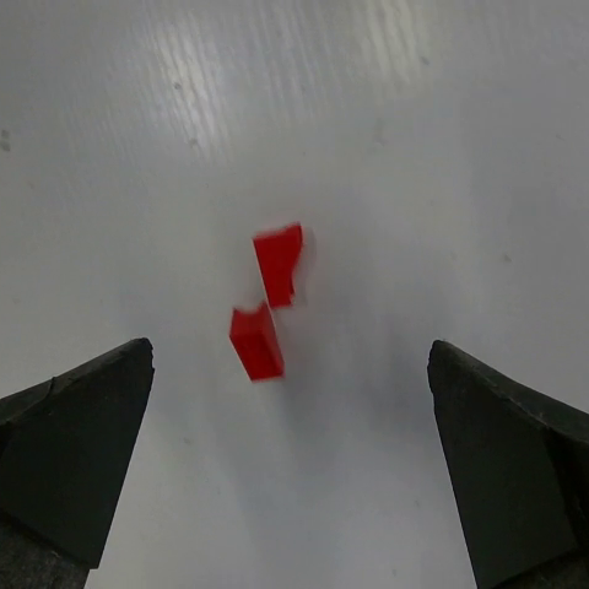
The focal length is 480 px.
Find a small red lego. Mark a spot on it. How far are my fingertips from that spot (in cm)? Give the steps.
Where the fingertips would meet: pixel (288, 351), depth ~ 14.9 cm
Small red lego: pixel (253, 334), depth ~ 20.8 cm
Ahead = object depth - fingertip depth = 20.8 - 14.9 = 5.9 cm
Right of the fingertips ~ -1.7 cm
Down from the fingertips ~ 0.0 cm
Total distance = sqrt(ahead**2 + right**2 + down**2) = sqrt(5.9**2 + (-1.7)**2 + 0.0**2) = 6.1 cm
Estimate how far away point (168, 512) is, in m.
0.264
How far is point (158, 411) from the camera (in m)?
0.244
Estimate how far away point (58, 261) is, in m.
0.223
